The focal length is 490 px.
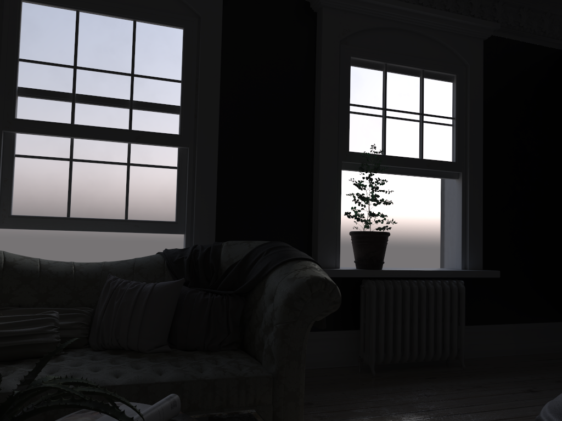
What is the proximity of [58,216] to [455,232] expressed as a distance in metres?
3.74

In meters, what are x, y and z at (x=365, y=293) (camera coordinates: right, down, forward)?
(0.76, 0.66, 4.35)

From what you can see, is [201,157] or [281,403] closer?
[281,403]

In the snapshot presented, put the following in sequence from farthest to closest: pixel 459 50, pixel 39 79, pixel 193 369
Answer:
pixel 459 50, pixel 39 79, pixel 193 369

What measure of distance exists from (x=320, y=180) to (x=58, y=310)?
7.85 ft

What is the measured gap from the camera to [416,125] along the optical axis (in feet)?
15.8

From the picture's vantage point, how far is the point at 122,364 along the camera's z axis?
8.45 ft

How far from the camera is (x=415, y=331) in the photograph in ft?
14.4

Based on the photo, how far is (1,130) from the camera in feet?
11.7

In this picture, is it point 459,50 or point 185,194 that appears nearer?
point 185,194

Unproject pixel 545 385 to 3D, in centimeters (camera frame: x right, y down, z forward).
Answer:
(221, 138, 406)

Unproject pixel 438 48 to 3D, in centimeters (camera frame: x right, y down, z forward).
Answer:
(160, -175, 495)

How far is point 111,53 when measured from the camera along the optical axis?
12.7 ft

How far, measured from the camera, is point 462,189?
4.95 metres

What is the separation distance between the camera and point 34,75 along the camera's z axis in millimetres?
3684

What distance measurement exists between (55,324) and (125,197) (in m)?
1.36

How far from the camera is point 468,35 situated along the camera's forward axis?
5.01 metres

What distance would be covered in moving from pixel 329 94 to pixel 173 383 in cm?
300

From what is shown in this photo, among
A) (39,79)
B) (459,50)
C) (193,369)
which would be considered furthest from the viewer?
(459,50)

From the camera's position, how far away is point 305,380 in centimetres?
402

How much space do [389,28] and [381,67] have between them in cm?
41

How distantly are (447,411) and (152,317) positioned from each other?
6.82 feet

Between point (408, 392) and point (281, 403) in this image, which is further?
point (408, 392)
